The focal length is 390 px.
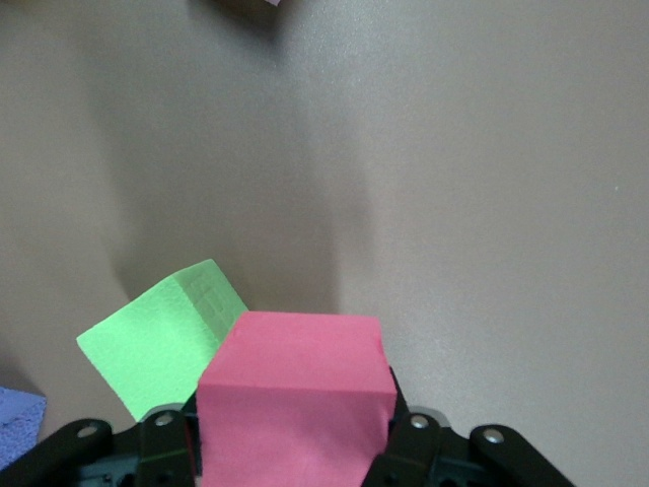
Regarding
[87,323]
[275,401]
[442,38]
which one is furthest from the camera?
[87,323]

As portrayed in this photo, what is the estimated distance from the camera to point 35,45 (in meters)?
0.23

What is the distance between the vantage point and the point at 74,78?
0.752 ft

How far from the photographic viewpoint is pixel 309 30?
222 mm

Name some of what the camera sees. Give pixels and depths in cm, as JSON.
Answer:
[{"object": "red-pink matte foam cube", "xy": [296, 401], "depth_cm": 11.4}, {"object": "green matte foam cube", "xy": [163, 350], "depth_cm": 18.2}]

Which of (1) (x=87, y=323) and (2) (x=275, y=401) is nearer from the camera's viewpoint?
(2) (x=275, y=401)

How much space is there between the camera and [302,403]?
0.11 m

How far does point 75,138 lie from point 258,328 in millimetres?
176

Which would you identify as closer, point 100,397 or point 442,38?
point 442,38

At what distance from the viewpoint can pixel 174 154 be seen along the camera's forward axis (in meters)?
0.23

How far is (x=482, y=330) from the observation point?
0.24m

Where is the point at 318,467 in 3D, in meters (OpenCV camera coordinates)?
(-0.003, 0.066, 0.118)

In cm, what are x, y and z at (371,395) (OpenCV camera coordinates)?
(1.3, 4.3, 11.5)

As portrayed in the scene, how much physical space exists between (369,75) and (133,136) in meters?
0.14

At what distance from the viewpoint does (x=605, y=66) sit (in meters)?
0.22

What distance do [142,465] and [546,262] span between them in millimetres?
228

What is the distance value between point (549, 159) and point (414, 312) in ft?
0.39

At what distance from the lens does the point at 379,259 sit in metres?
0.23
